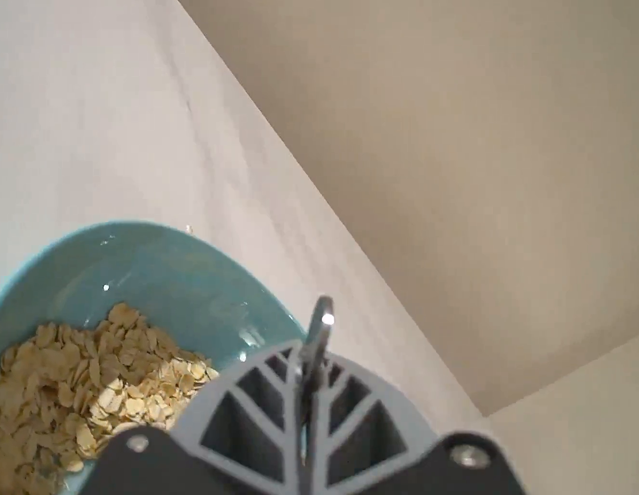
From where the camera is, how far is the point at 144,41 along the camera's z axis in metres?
0.441

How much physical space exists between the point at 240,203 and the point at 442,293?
832mm

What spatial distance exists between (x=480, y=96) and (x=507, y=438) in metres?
0.977

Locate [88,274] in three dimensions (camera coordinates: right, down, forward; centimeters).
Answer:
(-7.5, 0.9, 14.7)

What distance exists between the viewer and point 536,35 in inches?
33.89

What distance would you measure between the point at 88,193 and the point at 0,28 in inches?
4.57

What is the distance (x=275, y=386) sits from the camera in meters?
0.102

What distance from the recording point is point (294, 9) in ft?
2.677

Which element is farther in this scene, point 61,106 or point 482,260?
point 482,260

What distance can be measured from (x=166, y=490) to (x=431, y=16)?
3.053ft

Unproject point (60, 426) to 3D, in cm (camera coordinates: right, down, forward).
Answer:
(-7.7, 5.5, 13.2)

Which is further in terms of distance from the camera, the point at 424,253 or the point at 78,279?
the point at 424,253

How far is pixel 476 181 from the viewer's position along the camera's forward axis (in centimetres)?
101.3

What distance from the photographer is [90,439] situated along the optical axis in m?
0.140

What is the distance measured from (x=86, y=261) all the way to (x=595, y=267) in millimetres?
1273

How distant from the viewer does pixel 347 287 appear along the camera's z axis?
2.081ft

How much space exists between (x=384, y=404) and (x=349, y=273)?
594 mm

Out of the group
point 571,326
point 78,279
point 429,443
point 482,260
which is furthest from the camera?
point 571,326

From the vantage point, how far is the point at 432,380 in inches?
31.37

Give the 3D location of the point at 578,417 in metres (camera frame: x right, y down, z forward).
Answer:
(0.715, 0.473, 1.241)

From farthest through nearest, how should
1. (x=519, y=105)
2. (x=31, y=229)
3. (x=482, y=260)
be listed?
(x=482, y=260) → (x=519, y=105) → (x=31, y=229)

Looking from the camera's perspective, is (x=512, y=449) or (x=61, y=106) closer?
(x=61, y=106)

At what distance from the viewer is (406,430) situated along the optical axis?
0.278 ft
